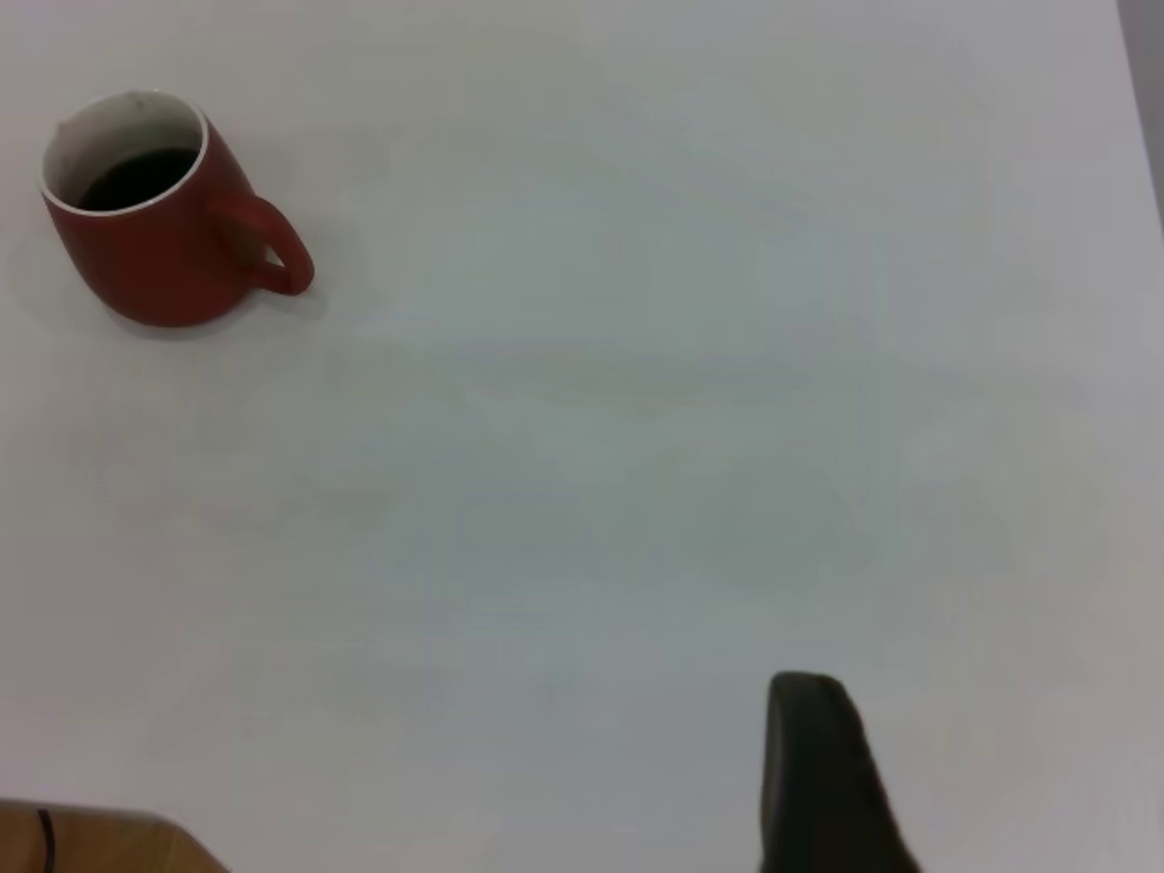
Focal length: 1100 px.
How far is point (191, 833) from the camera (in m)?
0.46
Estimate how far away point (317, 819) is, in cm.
46.1
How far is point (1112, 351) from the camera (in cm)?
55.9
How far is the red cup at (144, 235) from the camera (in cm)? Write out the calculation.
Physical size ≈ 9.7 cm
Edge pixels: (86, 282), (237, 163)
Size in the image = √((237 - 86)² + (282 - 163)²) = 192 px
Distance from the camera = focal length × physical size / size in the image = 1100 × 9.7 / 192 = 55.6 cm
